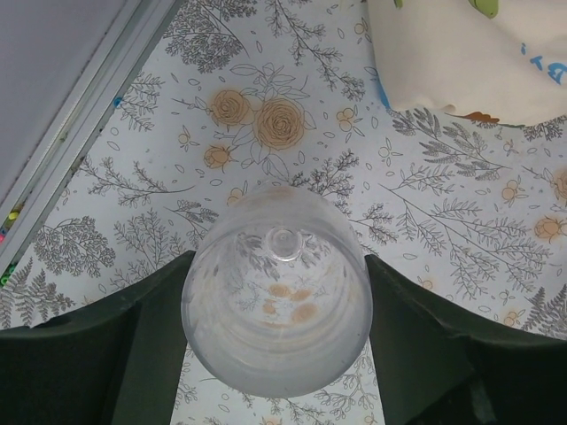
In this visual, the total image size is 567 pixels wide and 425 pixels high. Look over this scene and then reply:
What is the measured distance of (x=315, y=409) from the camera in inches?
11.93

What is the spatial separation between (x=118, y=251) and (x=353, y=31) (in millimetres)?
256

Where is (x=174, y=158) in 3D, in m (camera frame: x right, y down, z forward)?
(-0.089, -0.046, 0.273)

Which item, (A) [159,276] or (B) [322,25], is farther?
(B) [322,25]

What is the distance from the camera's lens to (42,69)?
0.800 ft

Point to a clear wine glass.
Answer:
(276,292)

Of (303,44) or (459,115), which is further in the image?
(303,44)

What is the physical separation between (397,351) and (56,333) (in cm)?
8.6

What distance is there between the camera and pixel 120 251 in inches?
11.21

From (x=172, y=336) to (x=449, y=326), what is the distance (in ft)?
0.275

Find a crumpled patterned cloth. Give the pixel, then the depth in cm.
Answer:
(469,53), 20.6 cm

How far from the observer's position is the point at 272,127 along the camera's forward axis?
269 mm

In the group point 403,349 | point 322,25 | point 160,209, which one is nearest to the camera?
point 403,349

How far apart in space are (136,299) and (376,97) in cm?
23.5

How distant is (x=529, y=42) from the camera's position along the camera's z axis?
0.702ft

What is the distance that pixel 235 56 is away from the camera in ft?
0.859

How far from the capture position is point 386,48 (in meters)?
0.226

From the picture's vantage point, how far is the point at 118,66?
263mm

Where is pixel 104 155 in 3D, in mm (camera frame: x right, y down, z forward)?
(-144, -49, 274)
